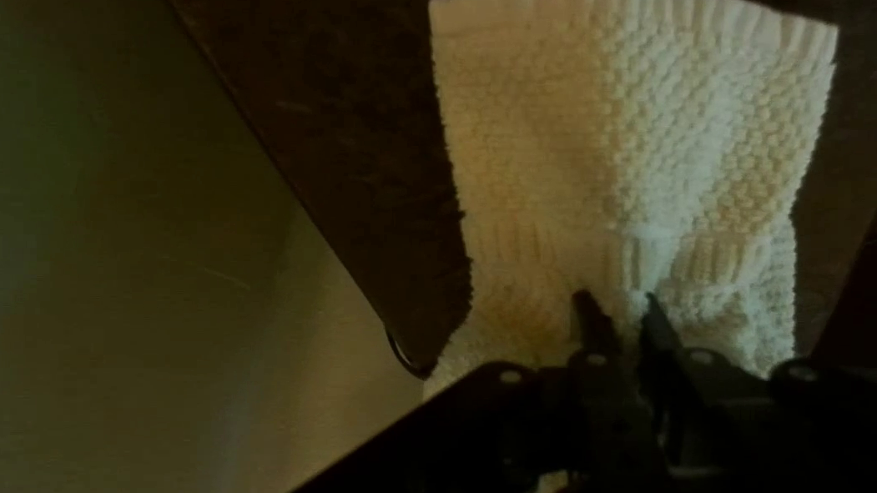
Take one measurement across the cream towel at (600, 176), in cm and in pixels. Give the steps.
Actual span ≈ 9.3 cm
Endpoints: (453, 175), (802, 179)
Span in the image = sqrt((802 - 453)^2 + (179 - 175)^2) = 349 px
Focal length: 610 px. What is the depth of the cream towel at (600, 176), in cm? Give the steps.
Depth = focal length * actual span / span in the image = 610 * 9.3 / 349 = 16.3 cm
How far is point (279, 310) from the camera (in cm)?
53.4
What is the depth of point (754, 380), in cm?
12.1
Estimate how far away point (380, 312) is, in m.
0.310
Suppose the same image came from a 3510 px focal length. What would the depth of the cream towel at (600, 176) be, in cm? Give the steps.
Depth = focal length * actual span / span in the image = 3510 * 9.3 / 349 = 93.5 cm
